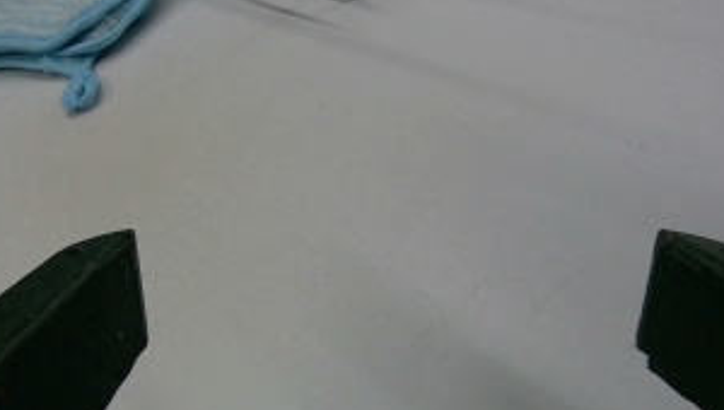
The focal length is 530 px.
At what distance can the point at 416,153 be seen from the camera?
207mm

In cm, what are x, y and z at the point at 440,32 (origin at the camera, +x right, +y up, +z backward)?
(3.8, 8.4, -25.8)

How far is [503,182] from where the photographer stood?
0.622 feet

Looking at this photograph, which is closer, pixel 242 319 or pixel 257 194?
pixel 242 319

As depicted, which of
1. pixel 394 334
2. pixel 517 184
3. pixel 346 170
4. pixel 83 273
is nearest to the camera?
pixel 83 273

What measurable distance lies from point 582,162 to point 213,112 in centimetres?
16.6

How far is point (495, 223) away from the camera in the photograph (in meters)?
0.18

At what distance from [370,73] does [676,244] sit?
0.602 feet

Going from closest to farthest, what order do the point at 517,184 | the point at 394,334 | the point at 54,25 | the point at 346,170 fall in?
1. the point at 394,334
2. the point at 517,184
3. the point at 346,170
4. the point at 54,25

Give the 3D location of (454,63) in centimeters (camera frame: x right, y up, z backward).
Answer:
(4.2, 6.4, -23.9)

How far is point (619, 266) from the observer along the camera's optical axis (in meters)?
0.16

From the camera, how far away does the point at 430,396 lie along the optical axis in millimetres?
144

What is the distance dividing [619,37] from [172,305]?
213 millimetres

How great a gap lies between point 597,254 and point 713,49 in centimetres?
11.4

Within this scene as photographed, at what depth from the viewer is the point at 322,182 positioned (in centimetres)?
20.7

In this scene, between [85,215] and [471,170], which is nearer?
[471,170]

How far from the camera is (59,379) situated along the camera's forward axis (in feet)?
0.22

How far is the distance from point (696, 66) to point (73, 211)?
0.26 meters

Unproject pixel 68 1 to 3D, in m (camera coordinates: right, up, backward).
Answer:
(-0.190, 0.132, -0.332)

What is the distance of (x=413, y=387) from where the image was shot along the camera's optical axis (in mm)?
147

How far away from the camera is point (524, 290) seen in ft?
0.52

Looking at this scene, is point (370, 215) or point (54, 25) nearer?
point (370, 215)

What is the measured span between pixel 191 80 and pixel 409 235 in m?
0.16
